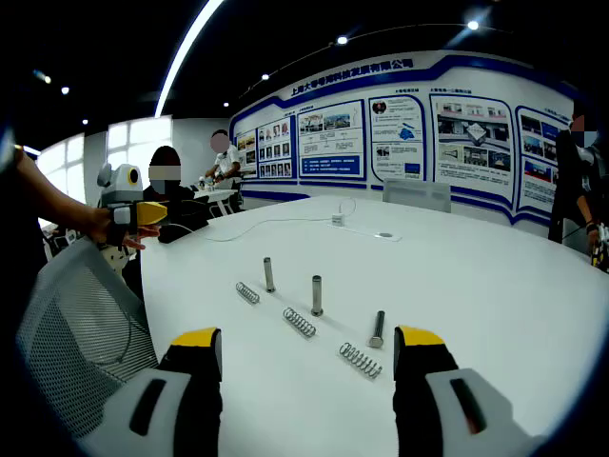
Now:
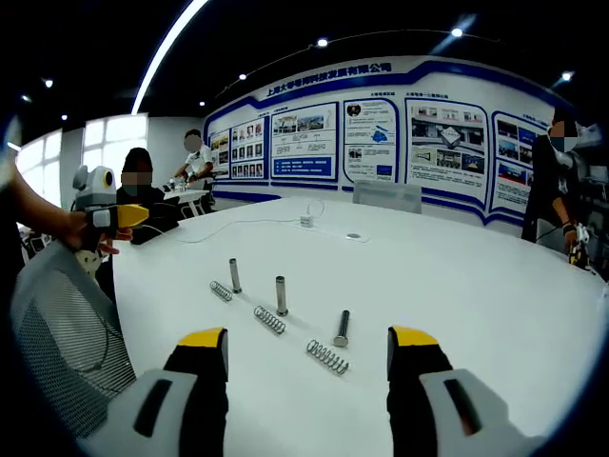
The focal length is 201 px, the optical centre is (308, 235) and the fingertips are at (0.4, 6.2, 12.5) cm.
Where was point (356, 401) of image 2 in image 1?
[386, 405]
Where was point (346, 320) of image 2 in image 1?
[382, 320]
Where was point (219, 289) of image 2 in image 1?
[245, 291]
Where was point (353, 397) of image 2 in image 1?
[384, 402]
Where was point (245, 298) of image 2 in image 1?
[279, 297]
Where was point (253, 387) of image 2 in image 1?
[281, 391]
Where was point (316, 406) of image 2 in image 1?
[346, 410]
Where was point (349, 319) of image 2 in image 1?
[384, 319]
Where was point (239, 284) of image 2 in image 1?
[272, 283]
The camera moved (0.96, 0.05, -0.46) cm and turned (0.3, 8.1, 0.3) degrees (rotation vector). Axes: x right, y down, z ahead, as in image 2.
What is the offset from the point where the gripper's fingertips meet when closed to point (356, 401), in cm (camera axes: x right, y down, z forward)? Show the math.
Same point in image 1: (386, 405)
Lens distortion: too large to triangulate
Depth ≈ 13.5 cm
Right of the camera ≈ 4.5 cm
Down from the camera ≈ 15.5 cm
Offset = (right, down, depth) − fingertips = (4.5, 15.5, 13.5) − (0.4, 6.2, 12.5) = (4.1, 9.3, 1.0) cm
Would the fingertips close on that exact spot? no
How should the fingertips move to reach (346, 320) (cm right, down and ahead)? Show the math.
Same point in image 1: (382, 320)
Lens distortion: too large to triangulate
Depth ≈ 23.6 cm
Right of the camera ≈ 4.9 cm
Down from the camera ≈ 10.8 cm
Offset = (right, down, depth) − fingertips = (4.9, 10.8, 23.6) − (0.4, 6.2, 12.5) = (4.5, 4.6, 11.1) cm
Would the fingertips close on that exact spot? no
